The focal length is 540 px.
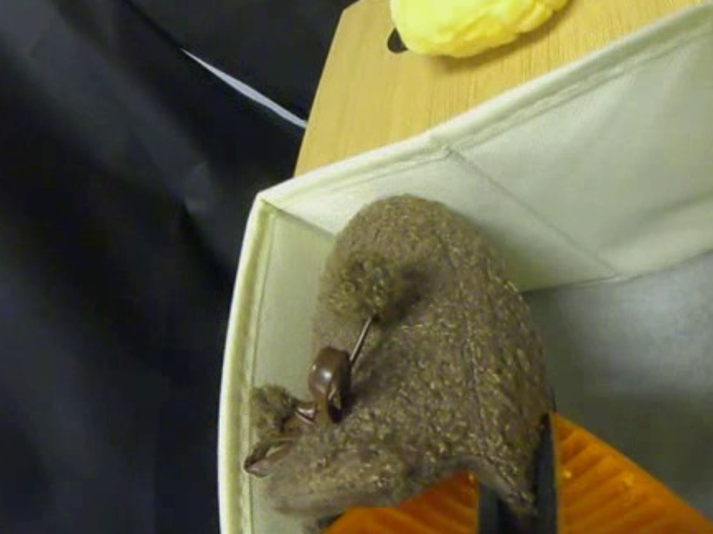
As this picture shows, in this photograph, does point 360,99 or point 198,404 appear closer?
point 360,99

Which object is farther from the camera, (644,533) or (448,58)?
(448,58)

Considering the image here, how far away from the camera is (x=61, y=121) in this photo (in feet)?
2.323

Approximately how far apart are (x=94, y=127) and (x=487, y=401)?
0.795 metres

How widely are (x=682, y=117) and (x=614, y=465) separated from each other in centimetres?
11.8

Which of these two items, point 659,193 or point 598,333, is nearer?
point 659,193

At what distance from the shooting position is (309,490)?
0.396 feet

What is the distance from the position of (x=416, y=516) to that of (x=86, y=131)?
809 mm

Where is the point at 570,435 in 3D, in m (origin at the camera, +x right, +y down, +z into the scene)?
(0.050, 0.051, 0.124)

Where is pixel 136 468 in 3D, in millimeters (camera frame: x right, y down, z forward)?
(-343, 337, 694)

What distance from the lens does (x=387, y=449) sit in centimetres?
12.0

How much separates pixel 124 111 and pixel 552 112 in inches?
30.30

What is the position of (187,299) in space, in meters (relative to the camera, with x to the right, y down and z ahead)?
(-0.260, 0.061, 0.799)

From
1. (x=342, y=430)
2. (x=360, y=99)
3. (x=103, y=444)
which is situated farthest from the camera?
(x=103, y=444)

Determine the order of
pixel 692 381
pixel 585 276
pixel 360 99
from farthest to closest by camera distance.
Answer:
pixel 360 99, pixel 585 276, pixel 692 381

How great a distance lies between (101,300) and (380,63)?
531mm

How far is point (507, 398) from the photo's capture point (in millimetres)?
125

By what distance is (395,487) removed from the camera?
111 millimetres

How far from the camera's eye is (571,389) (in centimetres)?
26.4

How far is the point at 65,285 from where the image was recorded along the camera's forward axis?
693 millimetres

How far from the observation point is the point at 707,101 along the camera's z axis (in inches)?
5.02

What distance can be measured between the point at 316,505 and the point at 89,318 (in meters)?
0.698

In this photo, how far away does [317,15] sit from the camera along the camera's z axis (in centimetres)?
76.4
